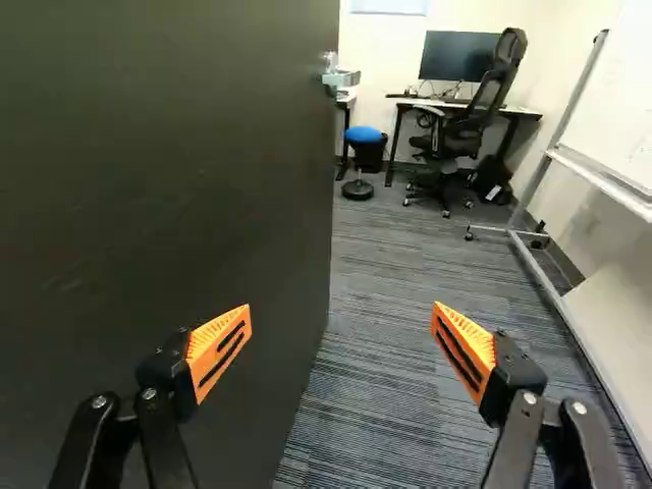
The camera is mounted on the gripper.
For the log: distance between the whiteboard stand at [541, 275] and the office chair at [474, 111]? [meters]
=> 1.24
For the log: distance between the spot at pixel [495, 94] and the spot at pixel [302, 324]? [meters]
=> 2.04
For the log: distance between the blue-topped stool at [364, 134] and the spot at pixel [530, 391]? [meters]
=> 2.18
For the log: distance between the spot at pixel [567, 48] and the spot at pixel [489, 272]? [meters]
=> 1.95
